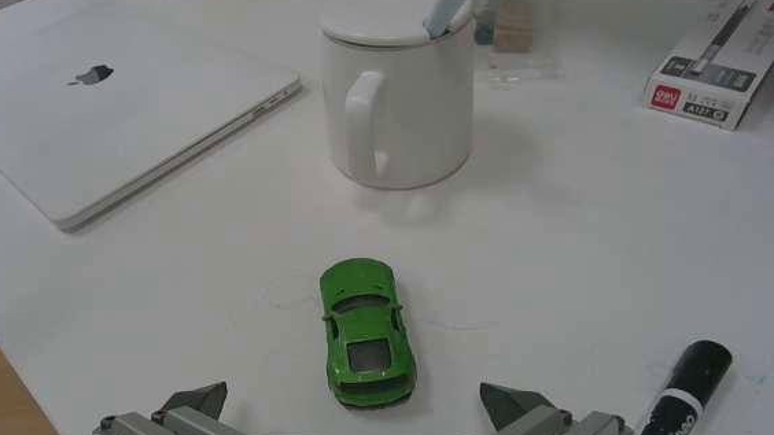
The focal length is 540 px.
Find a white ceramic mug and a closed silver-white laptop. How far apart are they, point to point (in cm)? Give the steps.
White ceramic mug: at (397, 81), depth ≈ 27.5 cm
Closed silver-white laptop: at (103, 107), depth ≈ 41.2 cm
Gap in the image plane ≈ 21.1 cm
Depth gap = 41.2 - 27.5 = 13.7 cm
Total distance = sqrt(gap in the image plane^2 + depth gap^2) = sqrt(21.1^2 + 13.7^2) = 25.2 cm
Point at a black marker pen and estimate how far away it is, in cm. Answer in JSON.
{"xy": [674, 408], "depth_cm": 20.5}
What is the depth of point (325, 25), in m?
0.281
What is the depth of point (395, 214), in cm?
31.5
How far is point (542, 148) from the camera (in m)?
0.339
